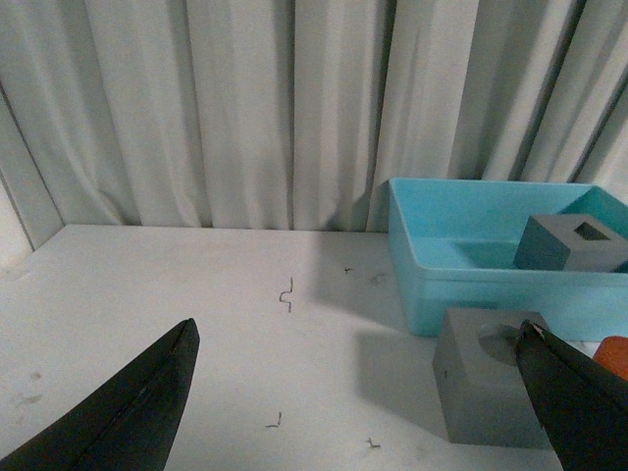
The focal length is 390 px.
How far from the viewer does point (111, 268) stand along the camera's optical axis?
566mm

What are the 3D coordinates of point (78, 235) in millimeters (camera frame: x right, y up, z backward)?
(-388, 9, -639)

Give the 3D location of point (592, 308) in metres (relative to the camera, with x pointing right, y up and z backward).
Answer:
(0.303, -0.073, -0.421)

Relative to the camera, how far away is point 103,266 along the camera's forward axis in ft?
1.87

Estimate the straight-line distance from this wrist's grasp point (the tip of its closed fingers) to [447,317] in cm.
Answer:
29.9

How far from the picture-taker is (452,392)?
1.131ft

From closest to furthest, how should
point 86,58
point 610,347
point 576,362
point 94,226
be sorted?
point 576,362
point 610,347
point 86,58
point 94,226

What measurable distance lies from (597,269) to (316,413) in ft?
1.24

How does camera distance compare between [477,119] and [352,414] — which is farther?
[477,119]

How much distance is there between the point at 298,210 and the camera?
24.95 inches

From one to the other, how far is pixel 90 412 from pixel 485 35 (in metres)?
0.58

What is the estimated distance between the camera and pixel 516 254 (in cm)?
56.5

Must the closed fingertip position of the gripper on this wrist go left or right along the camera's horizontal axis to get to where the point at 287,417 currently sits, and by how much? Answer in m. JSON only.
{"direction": "left", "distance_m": 0.033}

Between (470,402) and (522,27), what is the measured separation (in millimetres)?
463

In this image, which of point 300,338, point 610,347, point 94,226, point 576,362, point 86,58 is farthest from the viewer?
point 94,226

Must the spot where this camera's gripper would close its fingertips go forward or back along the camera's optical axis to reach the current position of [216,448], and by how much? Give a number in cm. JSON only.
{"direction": "forward", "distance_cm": 24.3}

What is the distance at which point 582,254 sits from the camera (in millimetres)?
458

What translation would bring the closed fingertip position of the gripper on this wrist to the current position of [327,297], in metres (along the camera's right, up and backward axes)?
(0.009, -0.053, -0.418)

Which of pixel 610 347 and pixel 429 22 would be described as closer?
pixel 610 347

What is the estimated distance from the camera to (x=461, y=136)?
0.57 meters

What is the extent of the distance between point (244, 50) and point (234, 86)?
0.05 meters

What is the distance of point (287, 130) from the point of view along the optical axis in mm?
563

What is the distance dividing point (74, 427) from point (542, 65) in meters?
0.61

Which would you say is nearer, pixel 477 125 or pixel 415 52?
pixel 415 52

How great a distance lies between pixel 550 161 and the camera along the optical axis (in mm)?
576

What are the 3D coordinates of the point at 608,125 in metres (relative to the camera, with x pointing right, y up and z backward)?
(0.421, 0.166, -0.553)

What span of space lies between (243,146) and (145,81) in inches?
6.02
